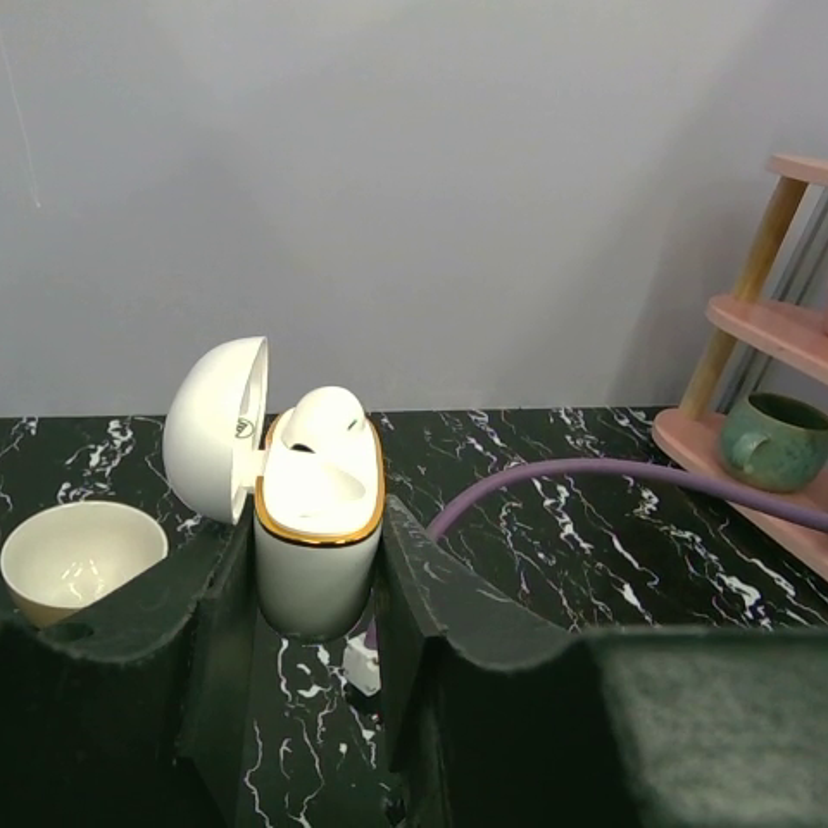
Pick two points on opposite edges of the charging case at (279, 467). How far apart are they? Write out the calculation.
Physical size ≈ 5.2 cm
Edge pixels: (201, 359), (368, 589)
Size in the image = √((368 - 201)² + (589 - 359)²) = 284 px
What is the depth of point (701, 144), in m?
0.779
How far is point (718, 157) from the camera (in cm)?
79.5
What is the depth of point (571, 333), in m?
0.879
